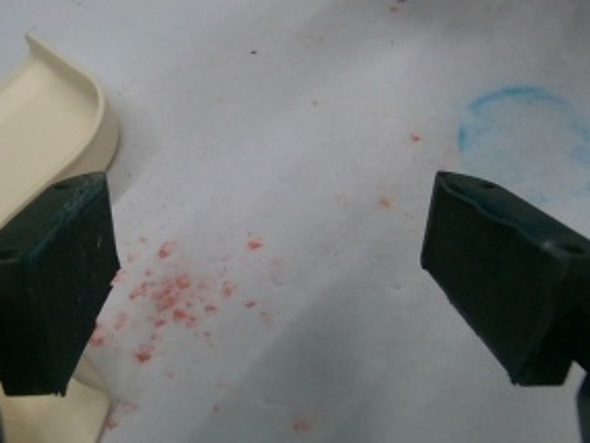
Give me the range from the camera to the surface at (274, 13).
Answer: The depth is 21.4 cm.
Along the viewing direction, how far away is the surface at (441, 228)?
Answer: The depth is 10.2 cm.
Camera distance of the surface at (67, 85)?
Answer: That's 20.0 cm.
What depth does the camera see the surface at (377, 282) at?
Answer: 14.1 cm from the camera.
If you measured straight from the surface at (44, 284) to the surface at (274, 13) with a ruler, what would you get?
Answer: I'd say 18.2 cm.
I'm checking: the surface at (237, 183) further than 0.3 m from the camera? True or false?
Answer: false
